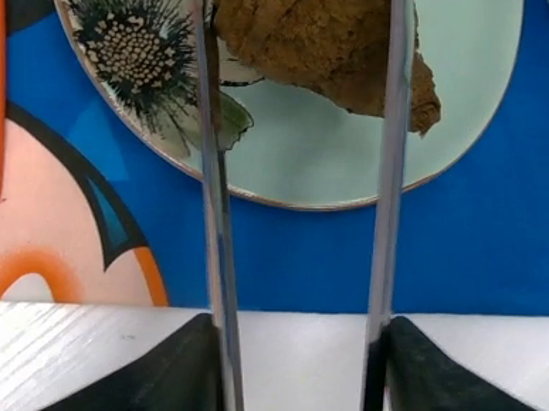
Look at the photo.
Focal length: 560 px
**Question:** Range to the surface at (90, 116) (centimetres)?
**Answer:** About 23.0 cm.

**Question:** How long would a straight line from the surface at (273, 366) to the surface at (209, 53) be (centimetres)?
**Answer:** About 13.5 cm.

**Question:** the depth at the surface at (345, 233) (centimetres)?
**Answer:** About 24.8 cm.

**Question:** how about the surface at (273, 366), is it farther than 50 cm from the camera
(Y/N)
**Answer:** N.

